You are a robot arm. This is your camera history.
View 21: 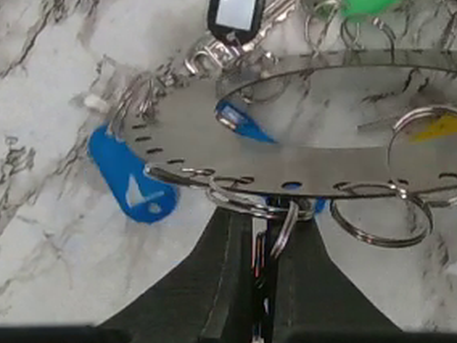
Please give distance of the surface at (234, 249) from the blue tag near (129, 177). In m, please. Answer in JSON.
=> {"answer_m": 0.147}
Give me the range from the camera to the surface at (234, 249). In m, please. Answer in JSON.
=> {"answer_m": 0.113}
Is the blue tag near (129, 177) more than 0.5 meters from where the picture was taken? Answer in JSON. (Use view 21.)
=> {"answer": false}
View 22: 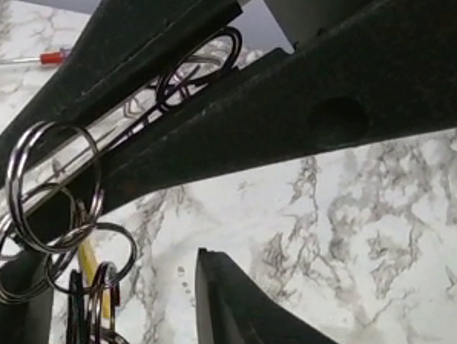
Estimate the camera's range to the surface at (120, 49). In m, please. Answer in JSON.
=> {"answer_m": 0.098}
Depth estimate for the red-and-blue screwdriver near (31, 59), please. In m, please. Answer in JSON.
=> {"answer_m": 0.730}
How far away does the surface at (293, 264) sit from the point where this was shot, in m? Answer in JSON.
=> {"answer_m": 0.527}
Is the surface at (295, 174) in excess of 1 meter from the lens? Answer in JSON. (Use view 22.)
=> {"answer": false}
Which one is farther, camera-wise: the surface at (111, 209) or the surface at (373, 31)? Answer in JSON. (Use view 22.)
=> {"answer": "surface at (111, 209)"}
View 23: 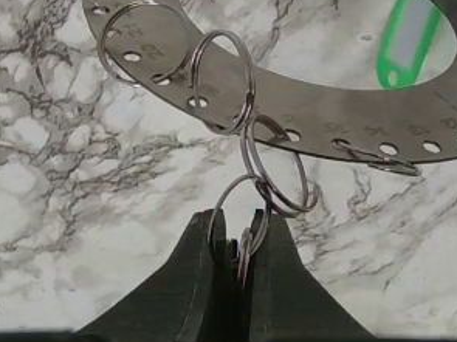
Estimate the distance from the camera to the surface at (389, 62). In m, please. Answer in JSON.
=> {"answer_m": 0.266}
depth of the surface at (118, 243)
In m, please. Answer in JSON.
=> {"answer_m": 0.405}
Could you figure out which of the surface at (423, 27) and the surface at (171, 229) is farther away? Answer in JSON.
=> {"answer": "surface at (171, 229)"}
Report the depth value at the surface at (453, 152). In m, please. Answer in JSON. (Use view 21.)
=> {"answer_m": 0.146}
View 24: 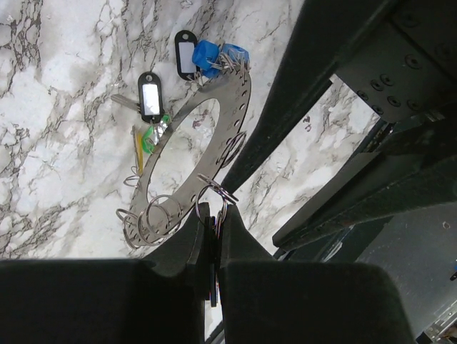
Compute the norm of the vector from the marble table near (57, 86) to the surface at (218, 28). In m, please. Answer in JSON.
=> {"answer_m": 0.162}
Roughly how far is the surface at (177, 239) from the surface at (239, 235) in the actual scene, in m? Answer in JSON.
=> {"answer_m": 0.022}
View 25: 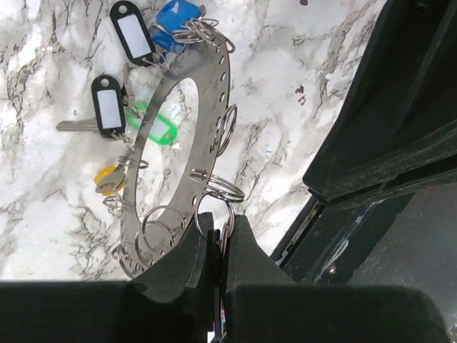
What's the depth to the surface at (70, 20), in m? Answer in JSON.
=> {"answer_m": 0.252}
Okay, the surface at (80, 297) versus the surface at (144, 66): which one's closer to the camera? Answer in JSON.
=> {"answer": "surface at (80, 297)"}
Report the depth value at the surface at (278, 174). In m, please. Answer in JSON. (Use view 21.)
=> {"answer_m": 0.144}
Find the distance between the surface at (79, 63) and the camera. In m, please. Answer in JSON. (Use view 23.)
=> {"answer_m": 0.319}
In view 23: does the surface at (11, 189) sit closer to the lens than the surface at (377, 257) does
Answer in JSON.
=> {"answer": false}
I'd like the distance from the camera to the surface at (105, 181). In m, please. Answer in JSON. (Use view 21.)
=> {"answer_m": 0.261}
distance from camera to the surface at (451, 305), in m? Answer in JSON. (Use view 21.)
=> {"answer_m": 0.257}
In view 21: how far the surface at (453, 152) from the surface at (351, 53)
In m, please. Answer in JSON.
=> {"answer_m": 0.119}
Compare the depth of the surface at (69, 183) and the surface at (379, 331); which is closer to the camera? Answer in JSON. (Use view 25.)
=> {"answer": "surface at (379, 331)"}
